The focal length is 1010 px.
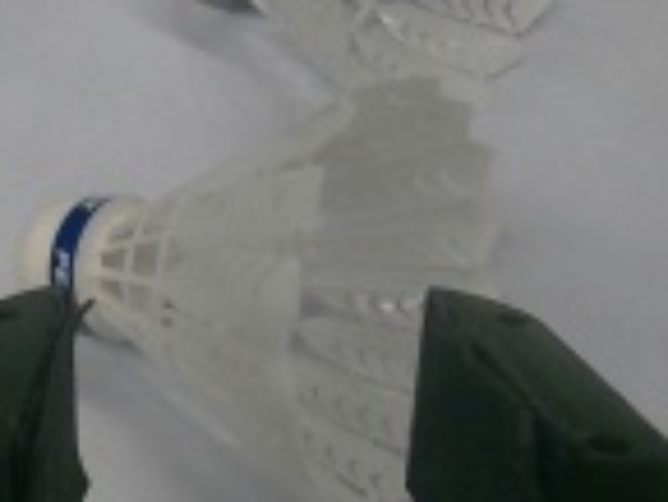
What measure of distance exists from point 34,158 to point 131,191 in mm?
26

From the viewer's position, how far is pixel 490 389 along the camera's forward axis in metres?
0.088

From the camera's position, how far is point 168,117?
212 millimetres

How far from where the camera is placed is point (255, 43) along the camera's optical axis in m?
0.220

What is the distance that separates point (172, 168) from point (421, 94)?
0.082 m

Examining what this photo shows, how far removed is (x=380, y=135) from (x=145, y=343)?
5.0 cm

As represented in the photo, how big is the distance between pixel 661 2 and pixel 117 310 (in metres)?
0.122

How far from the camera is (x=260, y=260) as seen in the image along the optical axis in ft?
0.409

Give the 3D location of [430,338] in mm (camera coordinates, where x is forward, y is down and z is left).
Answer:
(102, 9, -9)

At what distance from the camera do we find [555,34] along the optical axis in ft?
0.683

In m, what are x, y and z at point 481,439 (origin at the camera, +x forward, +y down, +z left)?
(0.089, 0.017, -0.012)

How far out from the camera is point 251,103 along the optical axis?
0.211 metres

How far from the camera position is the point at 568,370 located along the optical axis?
0.295 feet

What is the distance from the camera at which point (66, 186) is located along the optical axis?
0.206 metres

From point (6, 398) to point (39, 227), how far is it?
10.0 cm

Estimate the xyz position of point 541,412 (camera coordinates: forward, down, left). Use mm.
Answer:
(82, 13, -16)

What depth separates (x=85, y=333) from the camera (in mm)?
184

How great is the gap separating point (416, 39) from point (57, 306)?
0.127 m
